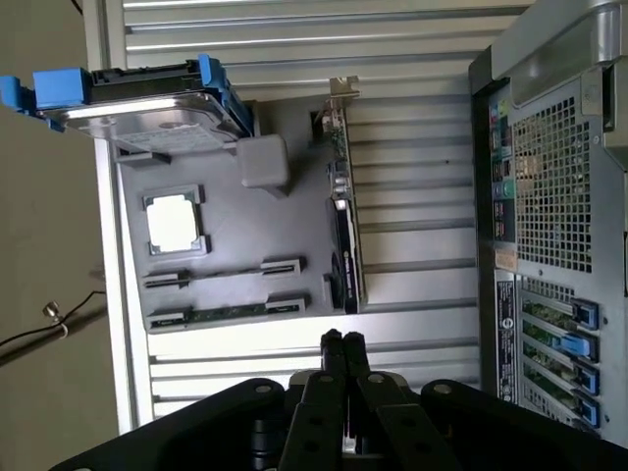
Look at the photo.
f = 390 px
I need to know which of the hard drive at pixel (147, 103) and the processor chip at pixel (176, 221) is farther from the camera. The processor chip.
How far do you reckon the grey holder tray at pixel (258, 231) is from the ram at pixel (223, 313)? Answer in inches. 3.3 in.
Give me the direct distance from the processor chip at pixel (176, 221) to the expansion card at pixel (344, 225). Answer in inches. 6.3 in.
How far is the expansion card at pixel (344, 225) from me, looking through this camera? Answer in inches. 11.5 in.
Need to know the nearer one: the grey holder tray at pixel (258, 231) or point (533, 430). Point (533, 430).
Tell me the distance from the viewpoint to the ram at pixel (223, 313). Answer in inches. 14.2 in.
